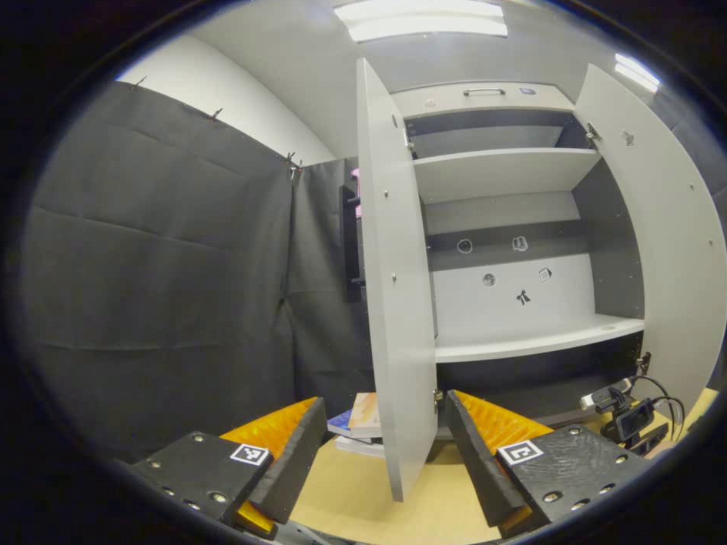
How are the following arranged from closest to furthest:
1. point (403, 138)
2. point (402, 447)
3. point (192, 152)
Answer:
point (402, 447), point (403, 138), point (192, 152)

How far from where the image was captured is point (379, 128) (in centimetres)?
25.7

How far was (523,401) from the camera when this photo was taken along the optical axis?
0.397 m

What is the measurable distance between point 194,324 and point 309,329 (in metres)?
0.462

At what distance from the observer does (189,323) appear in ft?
2.357

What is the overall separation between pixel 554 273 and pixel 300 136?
256.4 cm

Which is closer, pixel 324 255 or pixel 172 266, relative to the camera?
pixel 172 266

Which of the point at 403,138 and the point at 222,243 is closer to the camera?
the point at 403,138

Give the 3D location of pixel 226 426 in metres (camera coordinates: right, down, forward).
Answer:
(-0.559, 0.686, 0.683)

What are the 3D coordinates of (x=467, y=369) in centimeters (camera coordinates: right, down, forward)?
(26.7, 28.8, 55.1)

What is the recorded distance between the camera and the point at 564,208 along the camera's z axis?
0.528m

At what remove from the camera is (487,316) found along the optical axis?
565mm

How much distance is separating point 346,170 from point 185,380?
1.211 metres

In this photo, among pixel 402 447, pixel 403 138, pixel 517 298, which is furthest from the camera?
pixel 517 298

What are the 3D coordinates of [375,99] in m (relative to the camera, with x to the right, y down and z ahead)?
(0.012, -0.283, 0.272)

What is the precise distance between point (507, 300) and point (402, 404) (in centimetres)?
49.0

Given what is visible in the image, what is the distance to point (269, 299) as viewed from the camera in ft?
3.257

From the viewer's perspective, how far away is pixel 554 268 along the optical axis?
0.524 m

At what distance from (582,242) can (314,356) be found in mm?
1045

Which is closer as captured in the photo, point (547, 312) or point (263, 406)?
point (547, 312)

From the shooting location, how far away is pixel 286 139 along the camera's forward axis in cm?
192.6

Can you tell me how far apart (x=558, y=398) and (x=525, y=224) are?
0.529 meters

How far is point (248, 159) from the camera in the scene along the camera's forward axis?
1072 mm
